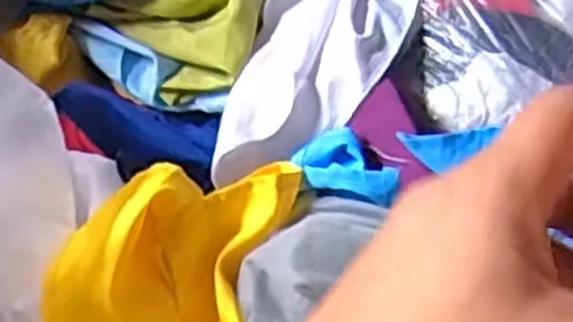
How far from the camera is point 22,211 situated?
659 millimetres

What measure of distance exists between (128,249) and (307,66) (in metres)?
0.232

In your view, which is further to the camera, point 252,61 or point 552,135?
point 252,61

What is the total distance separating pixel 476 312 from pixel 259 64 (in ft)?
1.953

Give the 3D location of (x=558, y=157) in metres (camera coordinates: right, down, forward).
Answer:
(0.072, -0.001, 0.236)

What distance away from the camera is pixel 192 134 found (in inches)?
31.29

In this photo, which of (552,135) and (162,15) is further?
(162,15)

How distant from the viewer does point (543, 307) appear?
214 millimetres

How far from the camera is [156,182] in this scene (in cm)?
67.7

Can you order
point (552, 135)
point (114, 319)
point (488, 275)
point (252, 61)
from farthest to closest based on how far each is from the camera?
point (252, 61) → point (114, 319) → point (552, 135) → point (488, 275)

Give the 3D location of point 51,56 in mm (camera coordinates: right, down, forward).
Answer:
(-216, -96, 826)

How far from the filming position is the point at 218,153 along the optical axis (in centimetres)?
75.4

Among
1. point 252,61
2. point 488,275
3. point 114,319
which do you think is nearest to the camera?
point 488,275

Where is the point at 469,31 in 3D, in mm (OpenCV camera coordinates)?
(165, -116, 808)

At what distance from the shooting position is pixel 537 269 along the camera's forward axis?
8.67 inches

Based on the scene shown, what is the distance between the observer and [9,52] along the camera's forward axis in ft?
2.698

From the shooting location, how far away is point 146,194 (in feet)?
2.176

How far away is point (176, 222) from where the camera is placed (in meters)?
0.674

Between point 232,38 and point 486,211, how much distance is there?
0.600m

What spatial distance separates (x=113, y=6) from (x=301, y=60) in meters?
0.198

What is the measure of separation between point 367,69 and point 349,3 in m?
0.080

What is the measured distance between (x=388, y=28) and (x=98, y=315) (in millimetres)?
361

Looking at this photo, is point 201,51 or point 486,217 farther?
point 201,51
